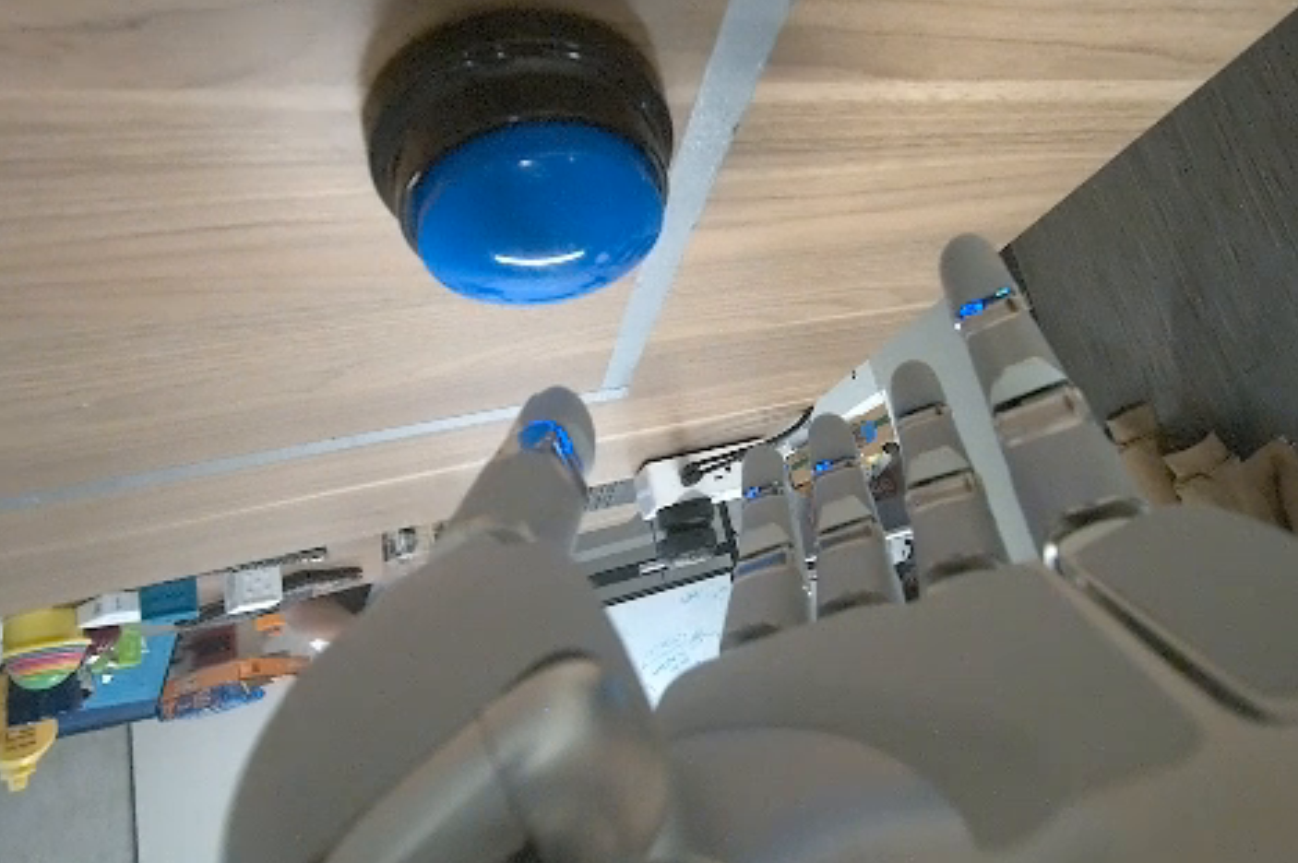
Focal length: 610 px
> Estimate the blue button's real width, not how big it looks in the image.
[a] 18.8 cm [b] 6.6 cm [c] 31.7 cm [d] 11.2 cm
[b] 6.6 cm
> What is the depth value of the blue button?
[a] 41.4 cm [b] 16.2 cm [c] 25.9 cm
[b] 16.2 cm
